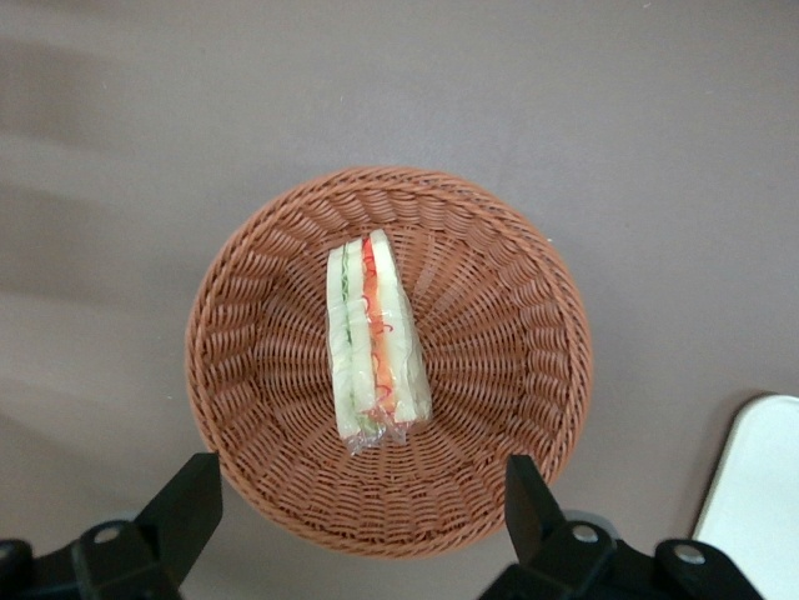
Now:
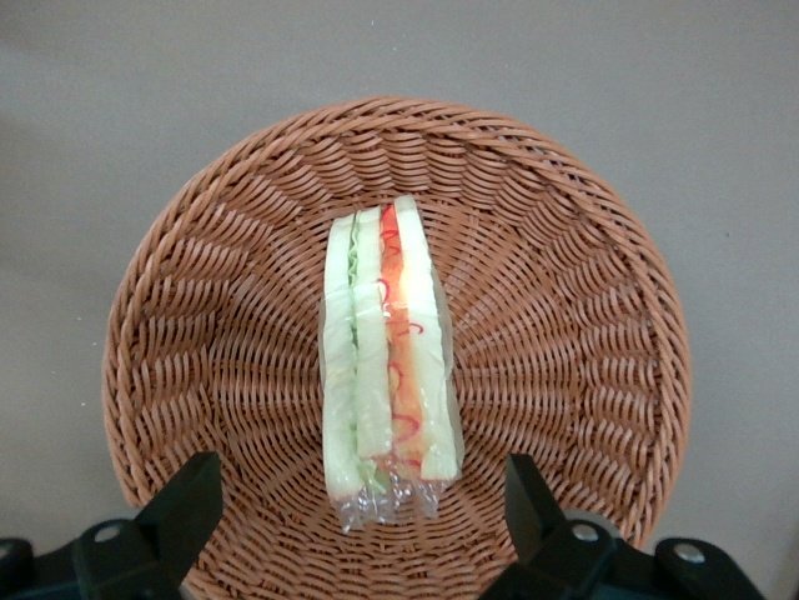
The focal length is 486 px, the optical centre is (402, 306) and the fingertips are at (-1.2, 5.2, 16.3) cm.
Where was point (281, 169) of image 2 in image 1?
[289, 223]
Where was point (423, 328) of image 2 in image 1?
[393, 327]
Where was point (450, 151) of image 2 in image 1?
[404, 198]
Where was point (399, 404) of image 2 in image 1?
[379, 378]
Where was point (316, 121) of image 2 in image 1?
[309, 190]
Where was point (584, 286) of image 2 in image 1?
[515, 279]
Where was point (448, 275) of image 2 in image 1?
[416, 281]
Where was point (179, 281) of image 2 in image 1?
[228, 307]
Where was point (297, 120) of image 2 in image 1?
[296, 190]
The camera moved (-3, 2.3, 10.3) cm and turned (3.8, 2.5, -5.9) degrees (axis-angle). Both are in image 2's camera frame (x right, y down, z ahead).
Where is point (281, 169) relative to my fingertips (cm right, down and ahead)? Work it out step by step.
Match in image 1: (289, 223)
Lens distortion: small
Corrected for the turn = (289, 223) rotated by (-3.8, -2.5, 5.9) degrees = (275, 243)
Parallax in y = 243 - 169 = 74 px
Pixels from centre = 243 - 306 = -63 px
Depth = (focal length * move down - pixels from centre * move ahead) / parallax = (486 * 2.3 - (-63) * 10.3) / 74 = (1117.8 - (-648.9)) / 74 = 1766.7 / 74 = 23.9 cm
Right of the camera = (x - centre x) * depth / focal length = (281 - 402) * 23.9 / 486 = -6.0 cm
Down from the camera = (y - centre y) * depth / focal length = (169 - 306) * 23.9 / 486 = -6.7 cm
From the fingertips = (right, down, depth) - fingertips = (-6.0, -6.7, 23.9) - (-1.2, 5.2, 16.3) = (-4.8, -11.9, 7.6) cm
Is that point where the fingertips would close? no
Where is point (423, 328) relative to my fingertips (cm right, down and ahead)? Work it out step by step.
Match in image 1: (393, 327)
Lens distortion: small
Corrected for the turn = (393, 327) rotated by (-3.8, -2.5, 5.9) degrees = (368, 357)
Parallax in x = 368 - 423 = -55 px
Pixels from centre = 368 - 402 = -34 px
Depth = (focal length * move right - pixels from centre * move ahead) / parallax = (486 * (-3) - (-34) * 10.3) / (-55) = (-1458 - (-350.2)) / (-55) = -1107.8 / (-55) = 20.1 cm
Right of the camera = (x - centre x) * depth / focal length = (423 - 402) * 20.1 / 486 = 0.9 cm
Down from the camera = (y - centre y) * depth / focal length = (328 - 306) * 20.1 / 486 = 0.9 cm
From the fingertips = (right, down, depth) - fingertips = (0.9, 0.9, 20.1) - (-1.2, 5.2, 16.3) = (2.1, -4.3, 3.8) cm
Is that point where the fingertips would close? no
